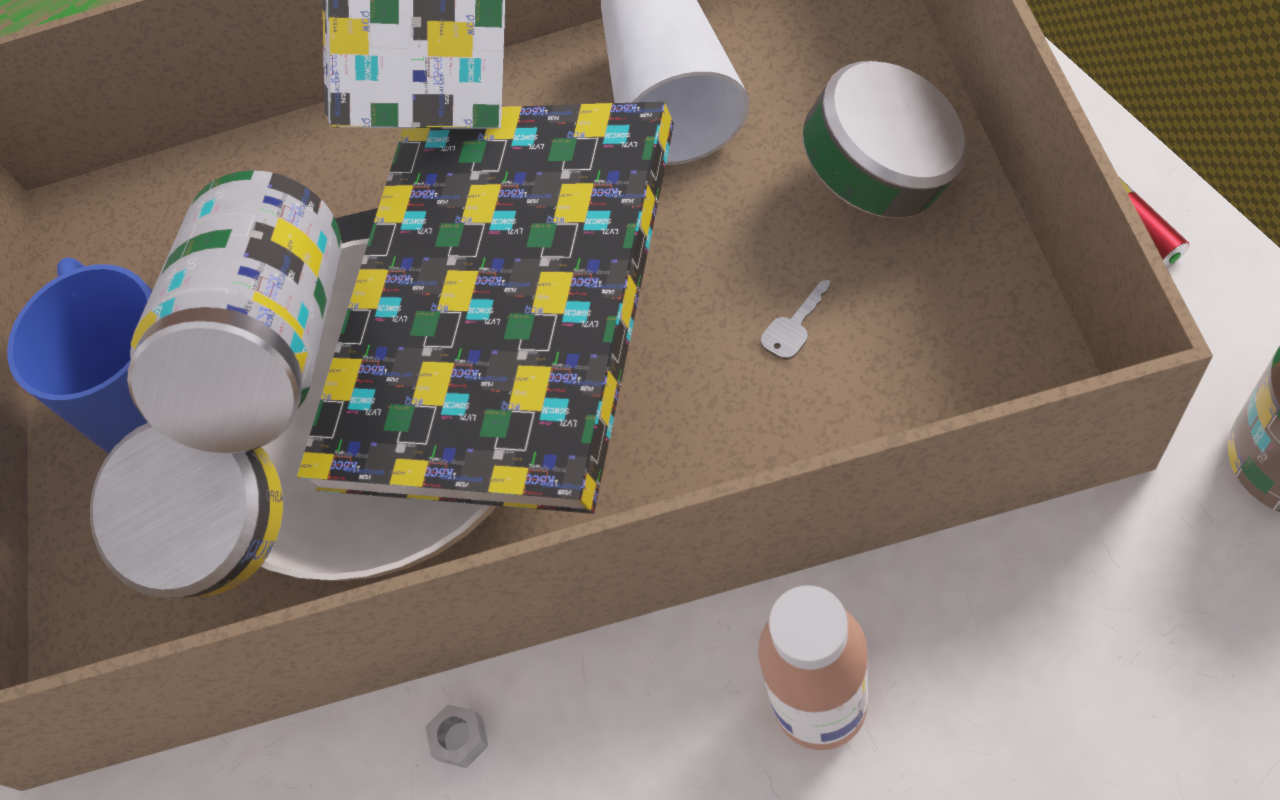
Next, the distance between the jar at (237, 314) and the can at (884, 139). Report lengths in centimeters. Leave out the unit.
33.7

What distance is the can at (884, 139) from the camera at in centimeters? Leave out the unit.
66.1

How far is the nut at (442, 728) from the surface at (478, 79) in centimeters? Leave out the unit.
33.2

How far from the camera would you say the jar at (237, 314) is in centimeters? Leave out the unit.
54.4

